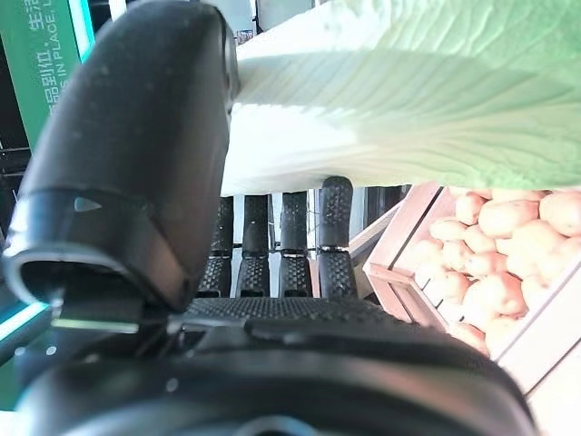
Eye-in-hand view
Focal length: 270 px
Operator: Please tell me the depth of the spot at <474, 265> as seen from the camera. (Unit: centimeters) Return JSON.
Robot: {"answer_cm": 51.3}
Operator: What distance separates the spot at <535, 212> from the camera (centimeters)? Return JSON.
Robot: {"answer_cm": 43.8}
Operator: Straight-line distance, the spot at <41, 15> to the spot at <391, 301> (centimeters)? Return JSON.
Robot: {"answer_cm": 257.3}
Operator: Which is closer: the spot at <427, 109>, the spot at <391, 301>? Return JSON.
Robot: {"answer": "spot at <427, 109>"}
Operator: Please report the distance between the lens and the spot at <567, 372>. (Unit: centimeters) Return JSON.
Robot: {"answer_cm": 34.2}
Operator: So how far away from us is the spot at <423, 294> in this picture (centimeters)? Return JSON.
Robot: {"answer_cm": 67.6}
Operator: What's the distance to the spot at <41, 15> from the camera position (centimeters)? Return JSON.
Robot: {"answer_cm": 174.7}
